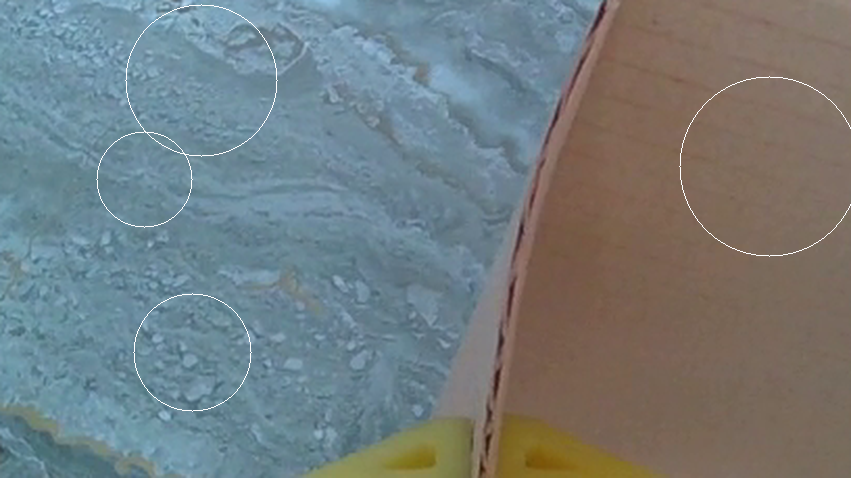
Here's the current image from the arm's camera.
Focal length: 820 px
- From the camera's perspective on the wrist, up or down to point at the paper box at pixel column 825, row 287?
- up
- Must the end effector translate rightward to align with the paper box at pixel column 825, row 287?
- yes
